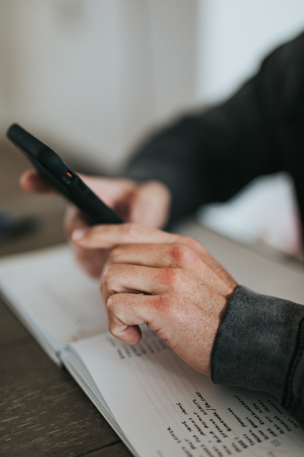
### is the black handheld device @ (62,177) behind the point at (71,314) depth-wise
no

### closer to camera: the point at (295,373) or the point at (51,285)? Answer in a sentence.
Pretty sure it's the point at (295,373).

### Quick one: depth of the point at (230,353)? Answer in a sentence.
The point at (230,353) sits about 49.5 cm away.

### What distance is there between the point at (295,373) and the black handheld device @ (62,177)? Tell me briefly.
25.8 cm

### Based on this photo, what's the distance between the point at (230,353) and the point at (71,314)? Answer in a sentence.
They're about 21.1 cm apart.

